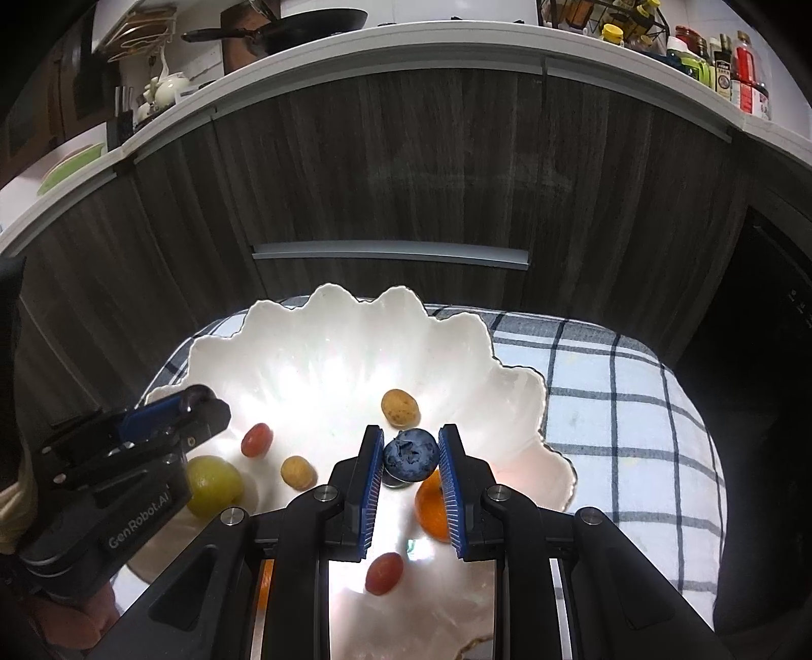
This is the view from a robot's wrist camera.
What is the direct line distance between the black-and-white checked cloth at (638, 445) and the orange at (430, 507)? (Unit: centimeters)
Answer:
Estimated: 17.6 centimeters.
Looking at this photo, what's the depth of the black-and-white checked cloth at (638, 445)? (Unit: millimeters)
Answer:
Maybe 194 millimeters.
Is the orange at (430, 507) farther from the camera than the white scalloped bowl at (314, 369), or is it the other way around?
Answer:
The white scalloped bowl is the farther one.
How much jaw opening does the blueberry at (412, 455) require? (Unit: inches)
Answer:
It measures about 0.9 inches.
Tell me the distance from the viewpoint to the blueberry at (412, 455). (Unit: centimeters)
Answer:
Its depth is about 11.0 centimeters.
